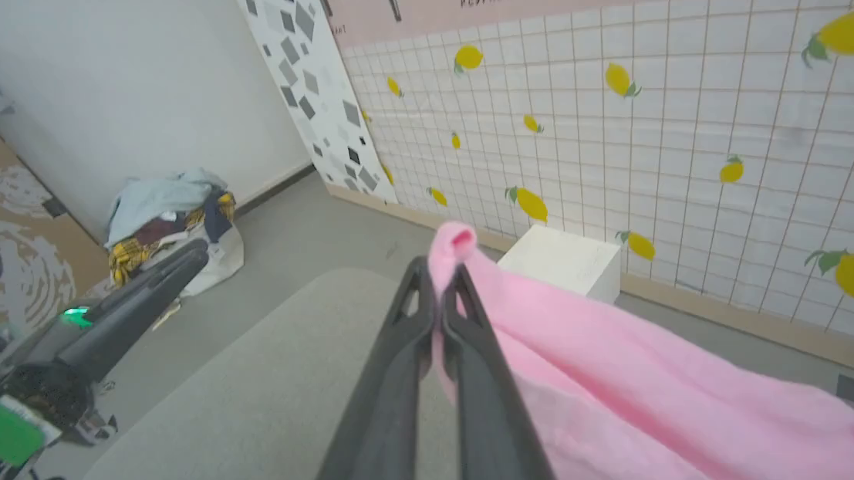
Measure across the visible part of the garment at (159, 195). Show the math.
Physical span ≈ 37.9 cm
Edge pixels: (109, 219), (210, 172)
Span in pixels = √((210 - 109)² + (219 - 172)²) = 111 px
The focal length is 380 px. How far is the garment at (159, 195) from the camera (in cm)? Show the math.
Depth = focal length · physical span / span in pixels = 380 · 37.9 / 111 = 129.7 cm
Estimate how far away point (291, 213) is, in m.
1.786
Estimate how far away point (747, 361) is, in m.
0.689
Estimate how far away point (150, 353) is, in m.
1.283
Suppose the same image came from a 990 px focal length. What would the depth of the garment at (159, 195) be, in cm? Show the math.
Depth = focal length · physical span / span in pixels = 990 · 37.9 / 111 = 338.0 cm
